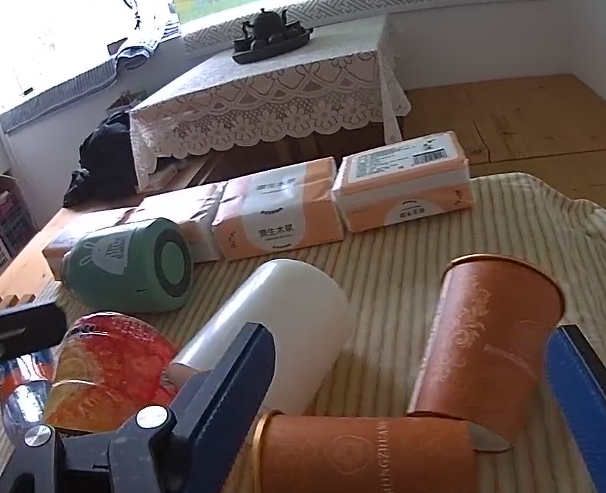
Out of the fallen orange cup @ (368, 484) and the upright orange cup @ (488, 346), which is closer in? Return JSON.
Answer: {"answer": "fallen orange cup"}
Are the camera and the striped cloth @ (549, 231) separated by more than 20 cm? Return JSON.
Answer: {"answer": true}
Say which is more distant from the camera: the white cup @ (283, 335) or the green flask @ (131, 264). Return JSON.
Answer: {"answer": "green flask"}
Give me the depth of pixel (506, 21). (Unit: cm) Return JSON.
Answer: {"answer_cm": 136.1}
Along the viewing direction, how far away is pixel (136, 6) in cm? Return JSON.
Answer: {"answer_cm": 223.7}
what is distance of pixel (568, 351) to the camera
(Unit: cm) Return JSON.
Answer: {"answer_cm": 8.8}
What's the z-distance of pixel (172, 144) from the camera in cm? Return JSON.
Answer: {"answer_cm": 117.7}
